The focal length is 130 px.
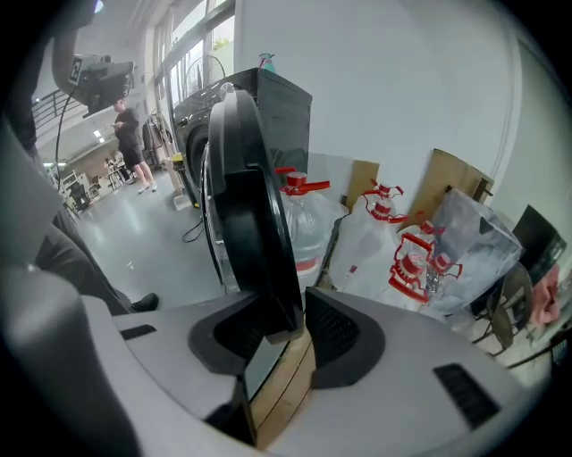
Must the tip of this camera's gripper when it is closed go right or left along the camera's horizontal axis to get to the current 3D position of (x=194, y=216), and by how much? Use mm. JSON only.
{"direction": "left", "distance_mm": 902}

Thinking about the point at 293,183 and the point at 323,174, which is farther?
the point at 323,174

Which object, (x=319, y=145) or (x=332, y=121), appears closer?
(x=332, y=121)

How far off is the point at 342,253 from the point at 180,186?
1810mm

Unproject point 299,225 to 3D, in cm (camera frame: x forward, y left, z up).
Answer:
(41.3, -3.5, -0.8)

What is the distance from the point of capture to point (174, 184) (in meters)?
1.504

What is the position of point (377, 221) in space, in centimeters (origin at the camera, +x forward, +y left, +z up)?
(49.2, -36.1, 0.4)

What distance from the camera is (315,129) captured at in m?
0.946

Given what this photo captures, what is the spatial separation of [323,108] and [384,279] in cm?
115.4

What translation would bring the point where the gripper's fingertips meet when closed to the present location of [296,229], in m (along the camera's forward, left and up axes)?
(0.310, -0.031, 0.031)

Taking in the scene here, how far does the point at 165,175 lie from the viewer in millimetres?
2239

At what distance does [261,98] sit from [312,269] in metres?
0.638

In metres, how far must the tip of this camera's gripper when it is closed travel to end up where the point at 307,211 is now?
0.328

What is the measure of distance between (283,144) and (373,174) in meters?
0.754

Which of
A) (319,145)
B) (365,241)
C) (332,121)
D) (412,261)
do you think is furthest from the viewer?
(319,145)

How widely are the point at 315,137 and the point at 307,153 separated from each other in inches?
13.17

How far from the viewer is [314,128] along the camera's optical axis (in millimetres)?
949

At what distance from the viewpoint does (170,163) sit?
1.249 metres

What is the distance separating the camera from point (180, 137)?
533 mm

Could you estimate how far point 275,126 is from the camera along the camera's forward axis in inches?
17.28

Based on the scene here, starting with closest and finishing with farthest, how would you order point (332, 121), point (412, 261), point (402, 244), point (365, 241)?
1. point (412, 261)
2. point (402, 244)
3. point (365, 241)
4. point (332, 121)

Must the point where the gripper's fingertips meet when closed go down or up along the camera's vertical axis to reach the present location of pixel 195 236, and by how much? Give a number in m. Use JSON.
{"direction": "down", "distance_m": 0.060}

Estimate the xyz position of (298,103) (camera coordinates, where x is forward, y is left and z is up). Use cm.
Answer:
(51.1, -4.4, 56.2)

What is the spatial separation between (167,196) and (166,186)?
0.551m

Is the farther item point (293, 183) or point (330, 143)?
point (330, 143)

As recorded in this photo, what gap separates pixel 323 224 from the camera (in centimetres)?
43.2

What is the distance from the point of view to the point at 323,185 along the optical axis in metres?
0.380
